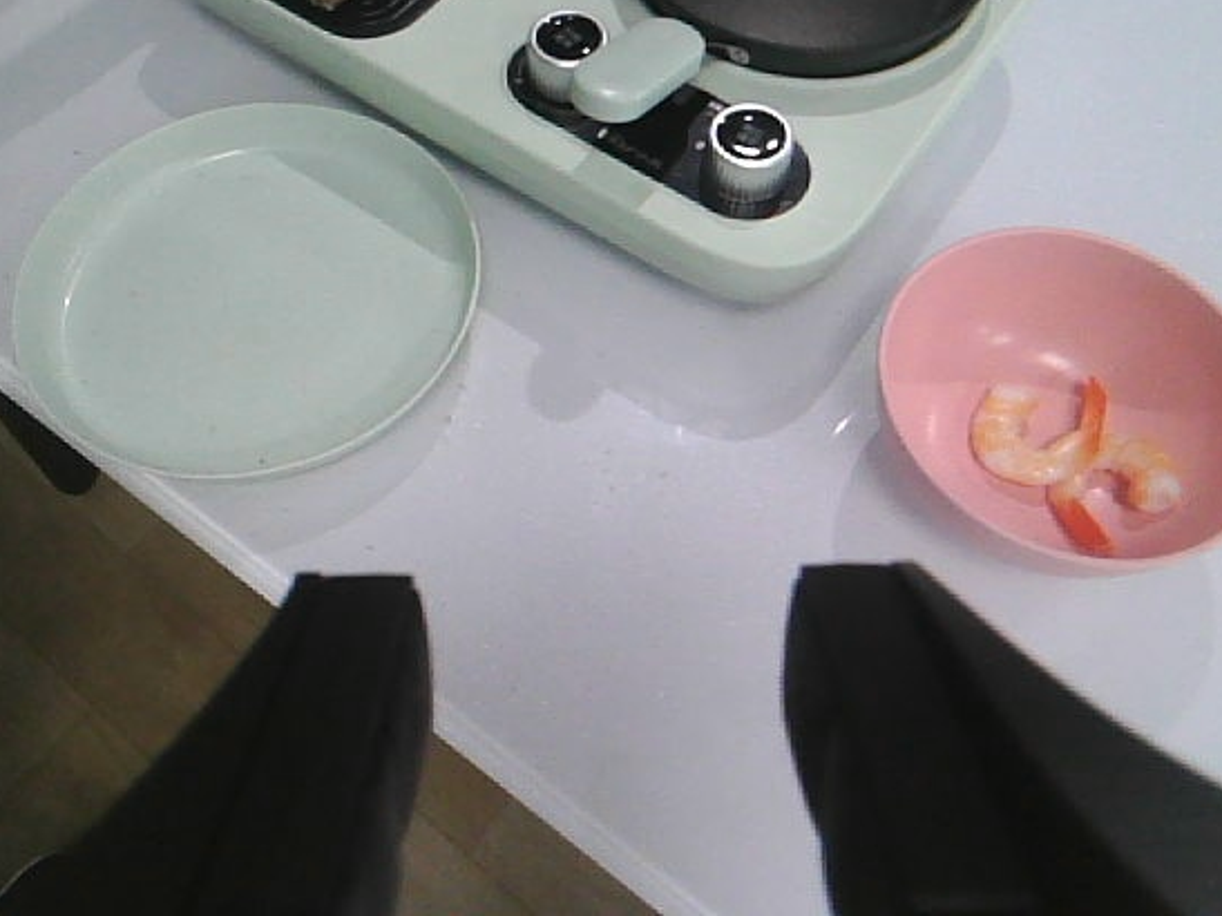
<question>Could you work out the distance between the plate at (251,289) and the pink bowl at (1035,307) in cm? Leave out the unit.</question>
<answer>32</answer>
<question>Need depth of the pink bowl at (1035,307) from the camera. In cm, please. Leave out the unit.</question>
<answer>43</answer>
<question>teleop here, will the plate at (251,289) fit between the pads at 32 cm open?</question>
<answer>Yes.</answer>
